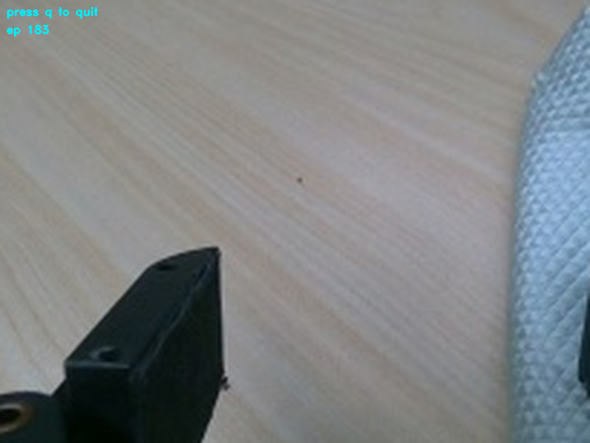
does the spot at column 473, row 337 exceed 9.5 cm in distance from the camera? yes
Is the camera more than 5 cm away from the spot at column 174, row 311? yes
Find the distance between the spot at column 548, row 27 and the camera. 19.1 cm
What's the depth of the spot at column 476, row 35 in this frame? 19.5 cm
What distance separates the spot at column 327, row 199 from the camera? 16.4 cm
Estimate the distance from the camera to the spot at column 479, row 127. 17.0 cm
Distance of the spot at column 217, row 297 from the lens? 9.4 cm
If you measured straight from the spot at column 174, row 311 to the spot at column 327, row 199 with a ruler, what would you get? 9.2 cm
